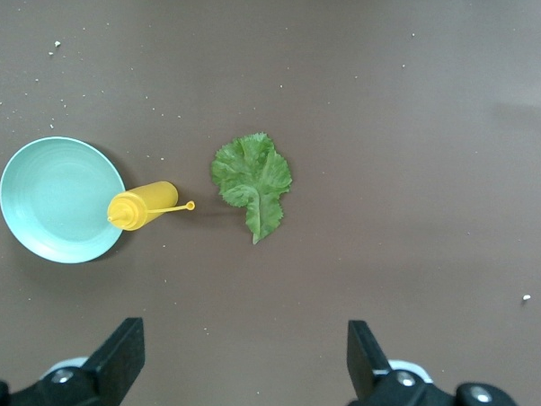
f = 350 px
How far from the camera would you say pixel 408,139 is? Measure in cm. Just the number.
53.6
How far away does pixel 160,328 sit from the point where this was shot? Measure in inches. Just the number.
23.4
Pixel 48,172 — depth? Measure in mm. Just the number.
546
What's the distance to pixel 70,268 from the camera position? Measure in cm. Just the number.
57.8
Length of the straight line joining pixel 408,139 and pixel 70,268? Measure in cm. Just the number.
58.7
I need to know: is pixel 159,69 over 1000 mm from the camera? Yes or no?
no
